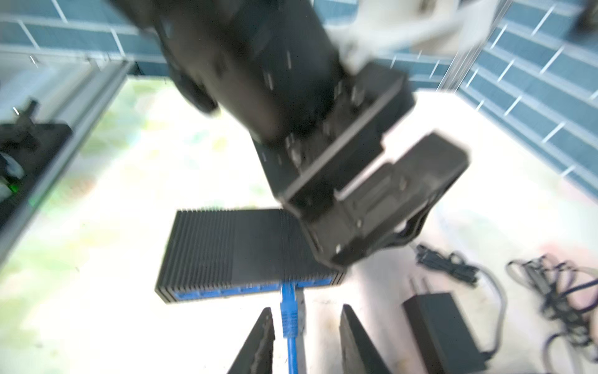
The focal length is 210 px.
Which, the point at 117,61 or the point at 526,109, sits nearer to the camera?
the point at 117,61

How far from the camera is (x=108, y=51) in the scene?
0.38 m

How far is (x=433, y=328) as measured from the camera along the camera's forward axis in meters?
0.15

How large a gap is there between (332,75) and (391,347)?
0.608 feet

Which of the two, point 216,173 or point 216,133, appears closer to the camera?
point 216,173

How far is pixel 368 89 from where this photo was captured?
8.0 cm

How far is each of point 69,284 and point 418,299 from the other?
0.895 feet

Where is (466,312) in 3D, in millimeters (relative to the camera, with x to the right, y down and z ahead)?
(148, 99, 191)

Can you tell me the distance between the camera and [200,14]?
0.06m

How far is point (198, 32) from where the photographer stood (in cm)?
6.5

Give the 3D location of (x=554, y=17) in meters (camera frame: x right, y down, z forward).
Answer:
(0.455, -0.307, 0.384)

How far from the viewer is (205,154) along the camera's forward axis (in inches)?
10.64

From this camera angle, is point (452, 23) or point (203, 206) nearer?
point (452, 23)

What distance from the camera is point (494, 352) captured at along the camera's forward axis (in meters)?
0.17

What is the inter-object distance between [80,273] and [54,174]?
0.12 m

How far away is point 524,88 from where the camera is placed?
0.43 m

